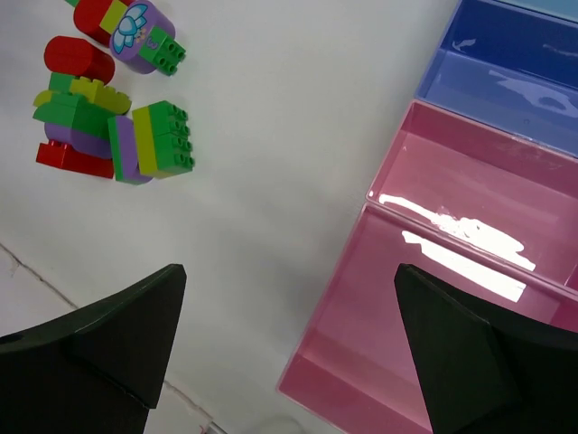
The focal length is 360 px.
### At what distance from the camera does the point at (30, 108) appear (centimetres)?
41.2 centimetres

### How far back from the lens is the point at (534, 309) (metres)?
0.272 metres

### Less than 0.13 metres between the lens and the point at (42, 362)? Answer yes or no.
yes

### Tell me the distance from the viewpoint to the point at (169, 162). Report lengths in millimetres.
327 millimetres

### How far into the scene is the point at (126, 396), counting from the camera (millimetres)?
97 millimetres

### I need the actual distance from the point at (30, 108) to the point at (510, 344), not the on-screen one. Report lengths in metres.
0.516 metres

